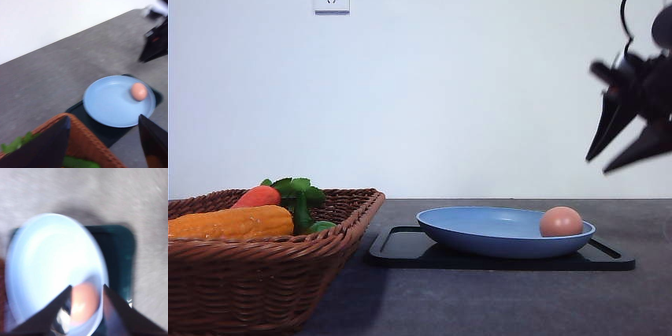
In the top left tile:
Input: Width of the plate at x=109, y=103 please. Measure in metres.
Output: About 0.220 metres.
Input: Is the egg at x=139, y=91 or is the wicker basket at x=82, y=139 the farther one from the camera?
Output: The egg.
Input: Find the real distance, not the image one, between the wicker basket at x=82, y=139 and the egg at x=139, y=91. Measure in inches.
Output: About 8.7 inches.
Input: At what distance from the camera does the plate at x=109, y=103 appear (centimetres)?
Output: About 50.7 centimetres.
